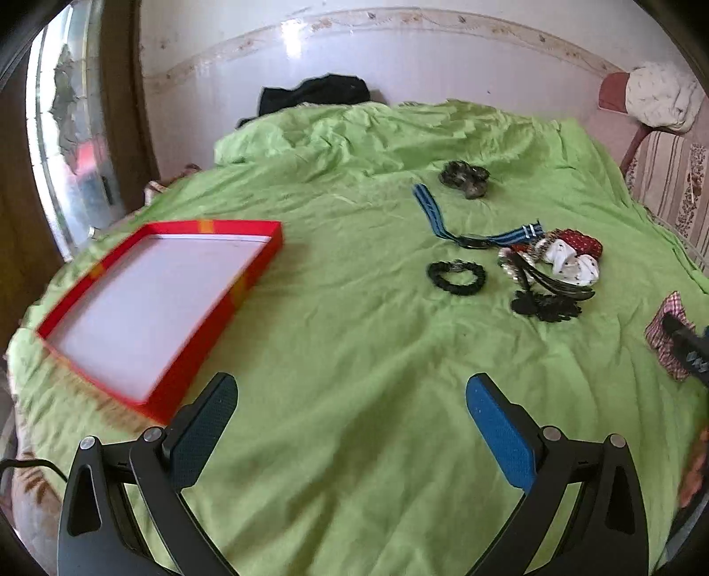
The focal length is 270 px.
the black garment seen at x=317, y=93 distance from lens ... 63 cm
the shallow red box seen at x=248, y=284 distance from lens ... 25 cm
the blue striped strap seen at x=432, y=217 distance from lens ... 31 cm
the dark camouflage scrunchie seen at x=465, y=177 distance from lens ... 44 cm
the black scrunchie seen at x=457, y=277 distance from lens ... 26 cm
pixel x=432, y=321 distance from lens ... 22 cm
